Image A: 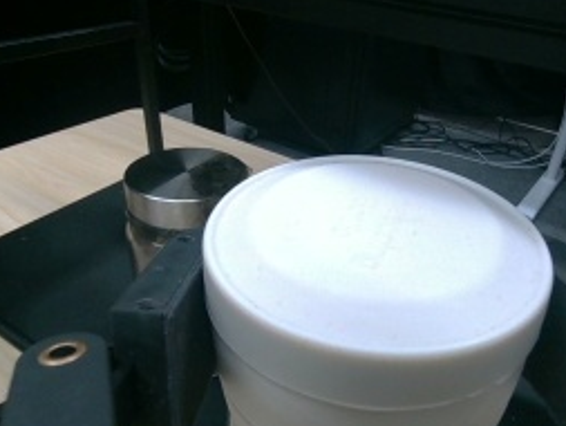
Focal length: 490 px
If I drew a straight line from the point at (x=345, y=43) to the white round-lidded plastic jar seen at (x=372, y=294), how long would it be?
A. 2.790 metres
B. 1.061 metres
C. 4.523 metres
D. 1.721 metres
D
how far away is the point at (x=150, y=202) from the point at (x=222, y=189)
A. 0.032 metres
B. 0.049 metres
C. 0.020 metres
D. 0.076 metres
A
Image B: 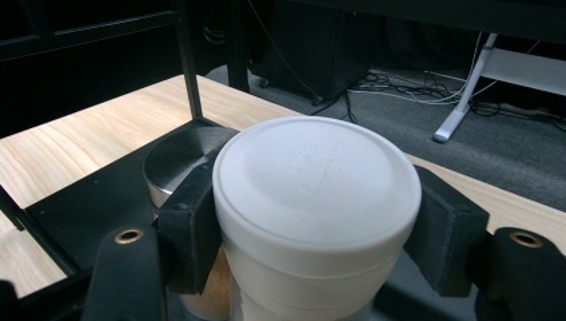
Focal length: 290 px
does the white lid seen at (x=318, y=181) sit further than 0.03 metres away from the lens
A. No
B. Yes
B
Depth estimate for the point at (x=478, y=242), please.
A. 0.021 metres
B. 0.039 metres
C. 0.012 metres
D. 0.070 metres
D
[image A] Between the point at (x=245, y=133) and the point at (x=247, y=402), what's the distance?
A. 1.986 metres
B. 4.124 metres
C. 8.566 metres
A
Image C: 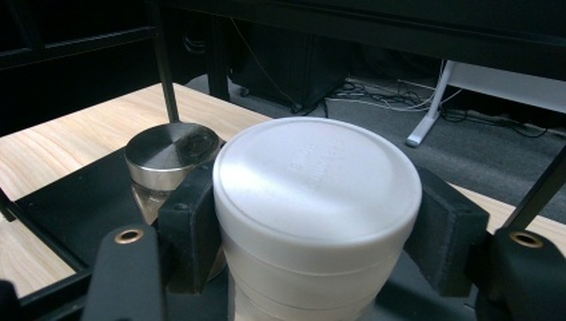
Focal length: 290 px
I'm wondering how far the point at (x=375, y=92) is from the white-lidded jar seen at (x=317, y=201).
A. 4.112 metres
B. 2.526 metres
B
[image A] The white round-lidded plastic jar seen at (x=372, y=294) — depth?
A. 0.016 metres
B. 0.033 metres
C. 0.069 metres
C
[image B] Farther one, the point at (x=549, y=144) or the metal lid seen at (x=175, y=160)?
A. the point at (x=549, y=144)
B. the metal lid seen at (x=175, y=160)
A
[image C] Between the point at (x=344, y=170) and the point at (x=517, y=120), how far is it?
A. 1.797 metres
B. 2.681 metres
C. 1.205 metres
B
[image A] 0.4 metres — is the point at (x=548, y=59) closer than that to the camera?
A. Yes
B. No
A
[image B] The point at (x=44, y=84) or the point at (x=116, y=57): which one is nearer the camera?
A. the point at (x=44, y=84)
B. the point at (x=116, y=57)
A
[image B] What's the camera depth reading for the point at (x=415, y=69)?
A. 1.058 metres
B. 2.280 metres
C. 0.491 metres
B
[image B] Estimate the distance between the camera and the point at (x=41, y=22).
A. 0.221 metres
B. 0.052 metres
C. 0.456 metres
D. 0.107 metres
A
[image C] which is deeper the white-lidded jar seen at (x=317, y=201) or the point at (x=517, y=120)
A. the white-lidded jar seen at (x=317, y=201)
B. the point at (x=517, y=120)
B
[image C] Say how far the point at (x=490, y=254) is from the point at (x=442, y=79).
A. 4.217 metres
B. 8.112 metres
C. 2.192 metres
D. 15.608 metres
C
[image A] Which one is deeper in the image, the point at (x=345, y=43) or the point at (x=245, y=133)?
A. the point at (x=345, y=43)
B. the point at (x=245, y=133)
B
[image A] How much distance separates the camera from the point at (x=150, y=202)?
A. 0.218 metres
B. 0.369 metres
A
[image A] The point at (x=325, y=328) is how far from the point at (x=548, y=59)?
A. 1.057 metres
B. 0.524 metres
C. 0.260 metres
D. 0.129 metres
C
